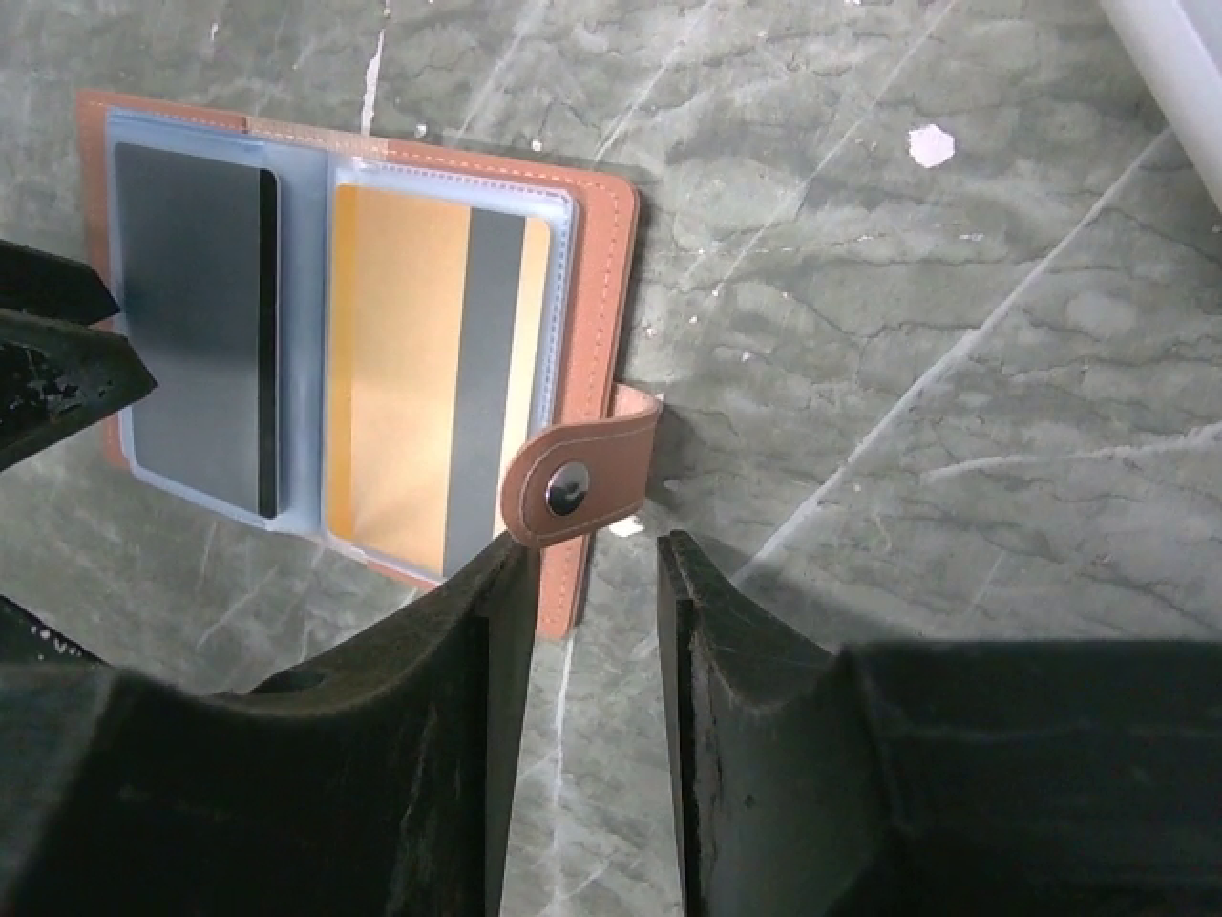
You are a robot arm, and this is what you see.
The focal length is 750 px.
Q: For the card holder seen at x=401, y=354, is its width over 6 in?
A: No
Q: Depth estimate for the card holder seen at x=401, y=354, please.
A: 7 in
